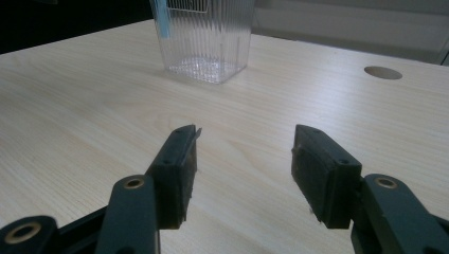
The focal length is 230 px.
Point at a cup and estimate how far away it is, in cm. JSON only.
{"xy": [209, 36], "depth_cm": 26.6}
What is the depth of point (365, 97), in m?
0.28
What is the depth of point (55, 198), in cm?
15.9
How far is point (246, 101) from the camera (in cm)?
26.6
